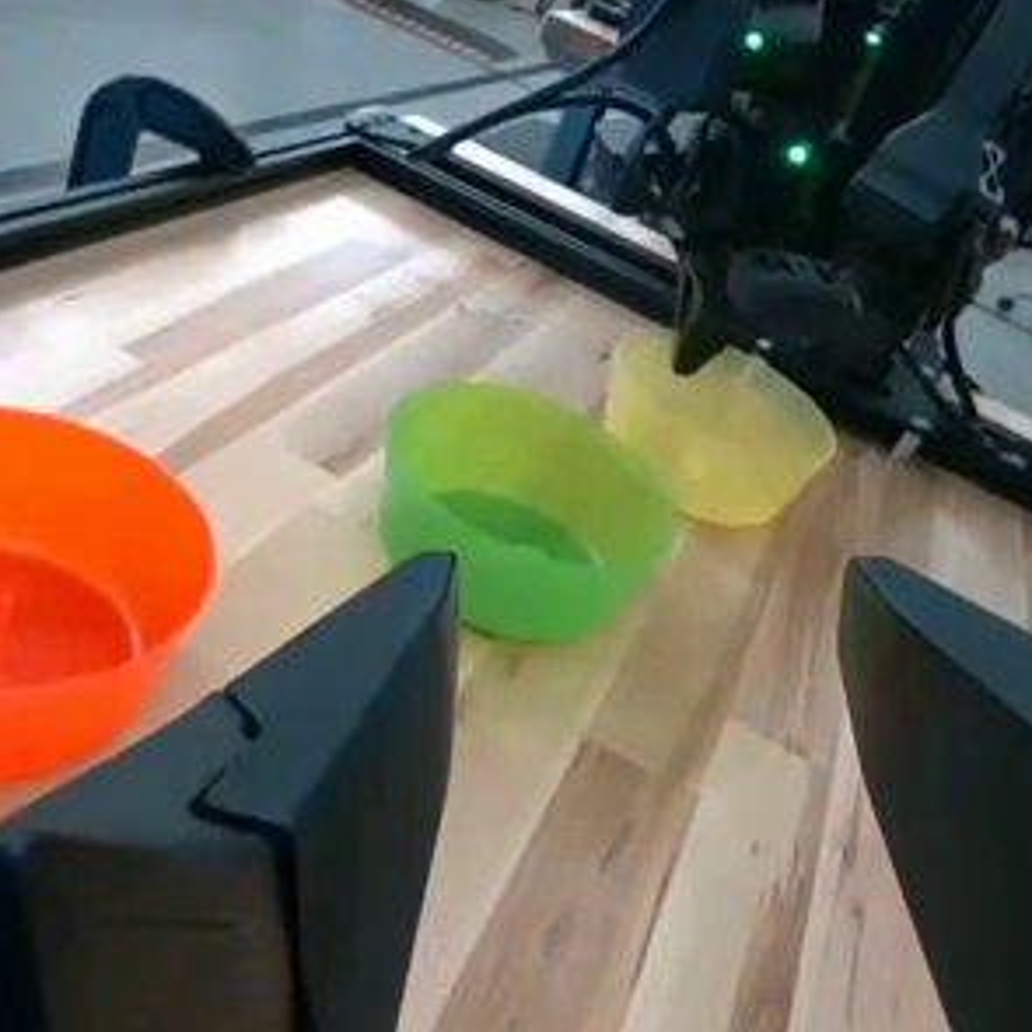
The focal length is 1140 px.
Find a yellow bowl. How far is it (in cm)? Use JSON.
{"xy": [725, 477], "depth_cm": 54.6}
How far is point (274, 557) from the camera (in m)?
0.406
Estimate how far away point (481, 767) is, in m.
0.357
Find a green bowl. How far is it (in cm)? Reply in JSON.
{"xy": [516, 491], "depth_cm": 49.1}
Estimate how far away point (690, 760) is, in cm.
39.8
